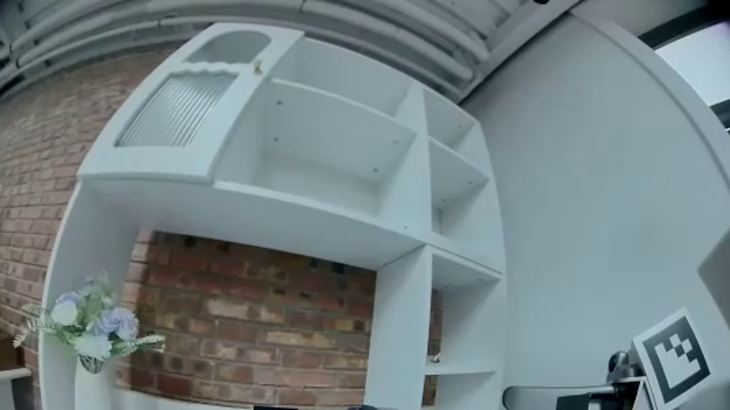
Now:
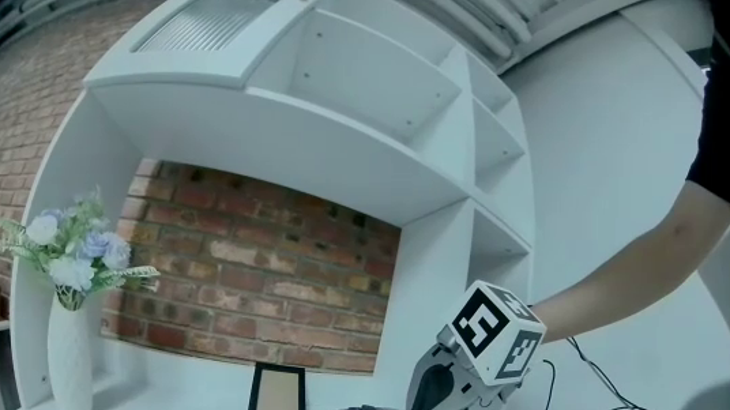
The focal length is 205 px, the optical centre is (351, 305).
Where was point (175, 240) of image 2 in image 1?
[175, 300]
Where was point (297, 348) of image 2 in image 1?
[291, 389]
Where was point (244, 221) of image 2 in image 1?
[235, 280]
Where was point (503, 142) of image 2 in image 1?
[466, 173]
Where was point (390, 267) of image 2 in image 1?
[370, 308]
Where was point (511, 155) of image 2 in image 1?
[476, 184]
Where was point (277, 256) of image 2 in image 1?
[266, 309]
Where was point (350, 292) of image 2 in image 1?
[336, 334]
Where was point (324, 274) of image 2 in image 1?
[311, 320]
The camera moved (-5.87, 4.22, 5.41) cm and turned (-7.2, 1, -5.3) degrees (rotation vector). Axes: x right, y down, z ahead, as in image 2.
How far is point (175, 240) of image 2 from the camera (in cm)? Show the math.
In image 1: (175, 300)
Lens distortion: too large to triangulate
Estimated depth ~ 39.4 cm
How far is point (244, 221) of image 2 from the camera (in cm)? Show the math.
In image 1: (235, 280)
Lens distortion: too large to triangulate
Estimated depth ~ 45.3 cm
